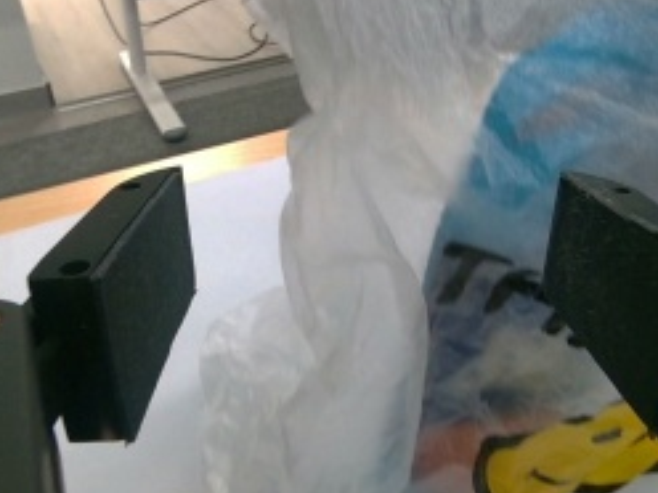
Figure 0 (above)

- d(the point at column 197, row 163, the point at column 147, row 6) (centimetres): 197
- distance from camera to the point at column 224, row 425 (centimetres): 31
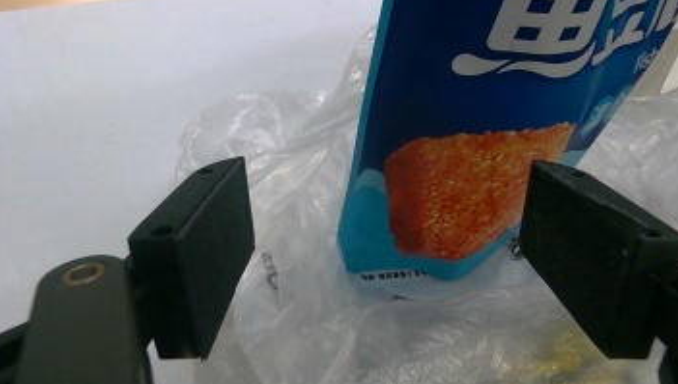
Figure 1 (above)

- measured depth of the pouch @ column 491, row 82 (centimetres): 12
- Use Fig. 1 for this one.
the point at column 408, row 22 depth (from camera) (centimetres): 11
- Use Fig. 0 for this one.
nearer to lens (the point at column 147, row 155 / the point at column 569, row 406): point at column 569, row 406
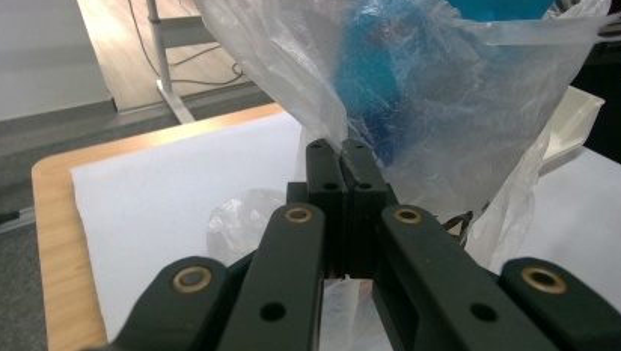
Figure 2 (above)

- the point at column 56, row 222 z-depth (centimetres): 36
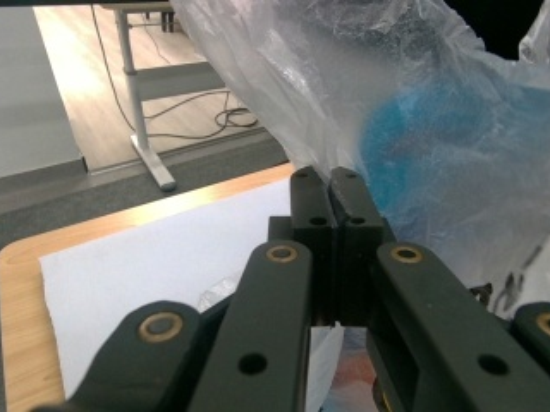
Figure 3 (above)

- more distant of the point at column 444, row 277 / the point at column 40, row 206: point at column 40, row 206
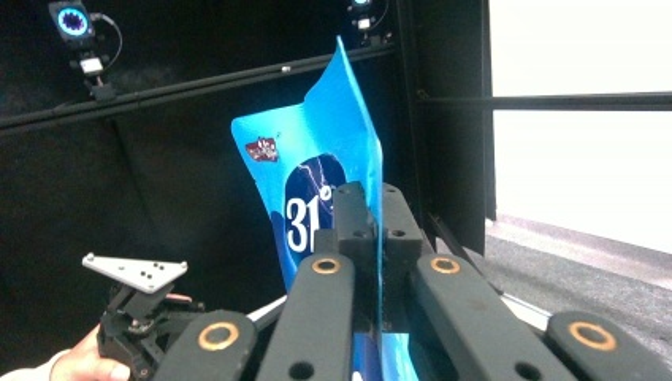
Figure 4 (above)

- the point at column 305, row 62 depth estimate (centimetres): 116
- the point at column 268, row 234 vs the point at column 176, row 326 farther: point at column 268, row 234
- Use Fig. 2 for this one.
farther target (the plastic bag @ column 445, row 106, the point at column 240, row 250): point at column 240, row 250
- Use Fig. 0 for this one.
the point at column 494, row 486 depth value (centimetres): 21
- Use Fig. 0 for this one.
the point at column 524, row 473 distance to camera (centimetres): 21
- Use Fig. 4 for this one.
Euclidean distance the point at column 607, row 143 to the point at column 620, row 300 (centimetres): 60
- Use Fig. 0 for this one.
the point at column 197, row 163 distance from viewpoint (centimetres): 52
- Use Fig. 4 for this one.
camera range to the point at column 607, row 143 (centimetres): 135
